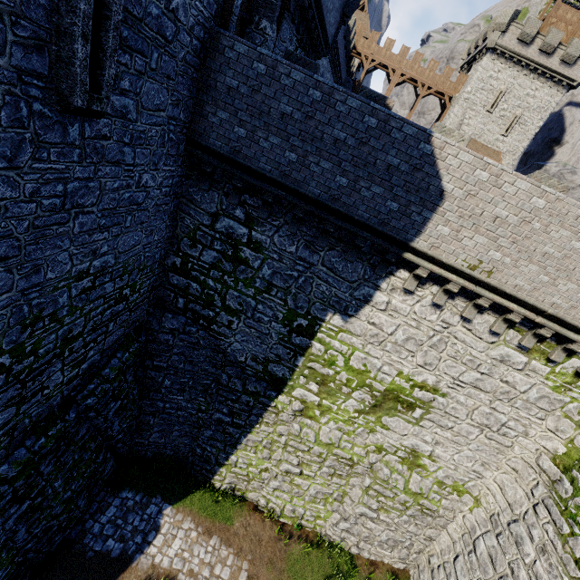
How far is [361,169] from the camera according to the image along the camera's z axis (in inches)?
298

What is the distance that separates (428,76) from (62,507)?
5006 cm

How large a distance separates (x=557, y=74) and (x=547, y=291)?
1585 inches

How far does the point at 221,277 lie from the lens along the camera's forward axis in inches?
402

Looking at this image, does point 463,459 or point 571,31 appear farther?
point 571,31

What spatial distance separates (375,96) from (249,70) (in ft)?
17.7

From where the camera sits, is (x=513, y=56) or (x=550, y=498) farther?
(x=513, y=56)

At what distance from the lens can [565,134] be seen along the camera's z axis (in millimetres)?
52125

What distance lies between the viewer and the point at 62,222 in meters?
5.54

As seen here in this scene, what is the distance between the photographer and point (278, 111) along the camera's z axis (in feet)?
24.3

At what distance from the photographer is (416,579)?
12984mm

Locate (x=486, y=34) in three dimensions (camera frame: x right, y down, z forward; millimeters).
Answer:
(22559, -29332, 33344)

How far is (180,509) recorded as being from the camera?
38.9 feet

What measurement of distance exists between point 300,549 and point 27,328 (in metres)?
13.4

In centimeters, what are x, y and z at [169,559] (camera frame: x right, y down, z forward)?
(-438, 975, 1049)

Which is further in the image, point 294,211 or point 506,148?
point 506,148

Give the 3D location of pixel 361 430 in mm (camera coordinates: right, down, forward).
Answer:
(2888, 5721, 11773)

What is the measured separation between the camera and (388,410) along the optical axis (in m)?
11.1

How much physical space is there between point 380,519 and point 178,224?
48.2 ft

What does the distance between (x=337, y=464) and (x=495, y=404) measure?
21.3 ft

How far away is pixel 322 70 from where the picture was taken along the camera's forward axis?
3122cm

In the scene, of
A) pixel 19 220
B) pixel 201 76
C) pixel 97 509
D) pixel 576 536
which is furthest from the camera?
pixel 97 509

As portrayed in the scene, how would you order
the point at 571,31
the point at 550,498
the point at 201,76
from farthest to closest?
1. the point at 571,31
2. the point at 550,498
3. the point at 201,76
